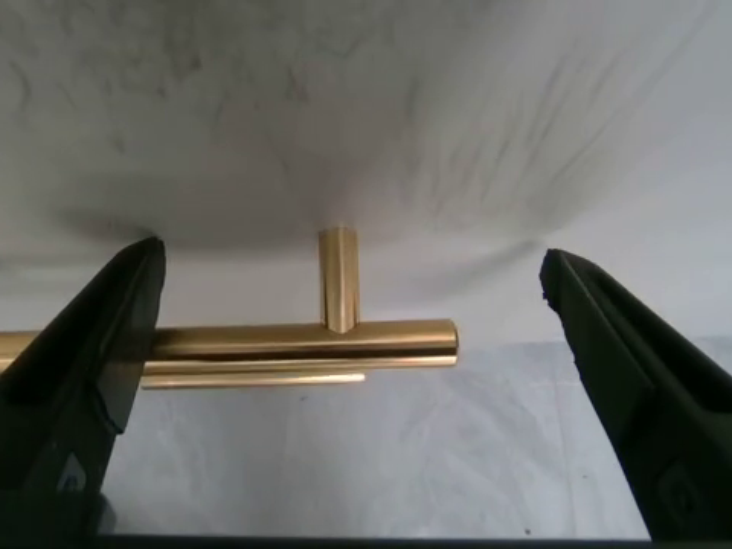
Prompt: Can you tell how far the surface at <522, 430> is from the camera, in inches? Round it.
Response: 18

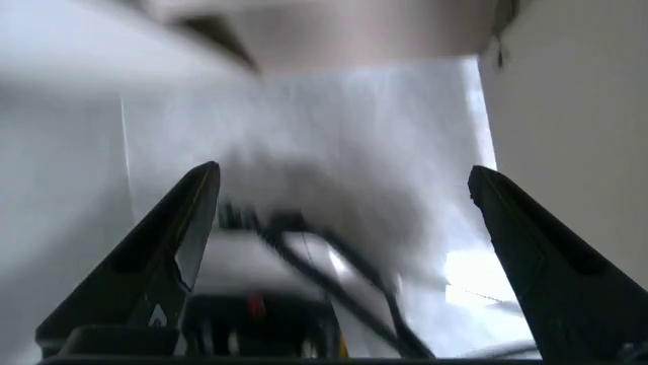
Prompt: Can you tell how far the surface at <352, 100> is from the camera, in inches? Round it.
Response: 25

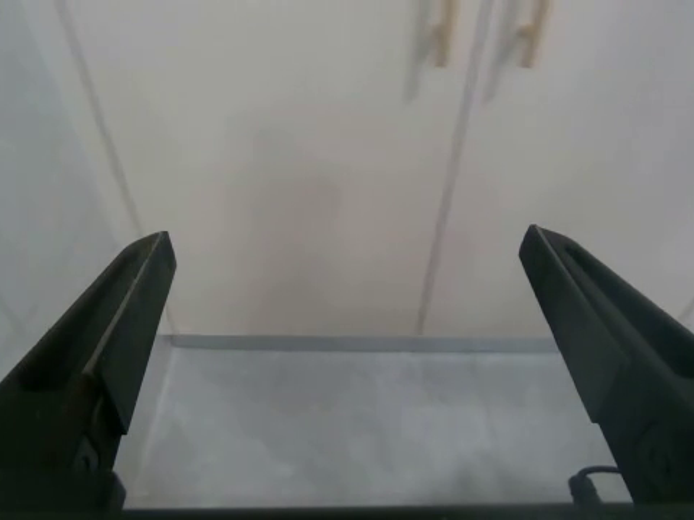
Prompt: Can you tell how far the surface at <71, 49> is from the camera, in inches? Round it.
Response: 16

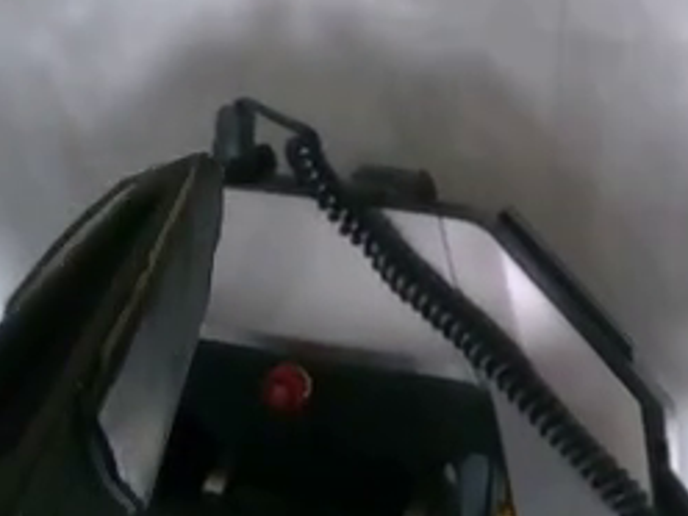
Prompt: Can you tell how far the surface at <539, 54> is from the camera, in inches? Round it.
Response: 27

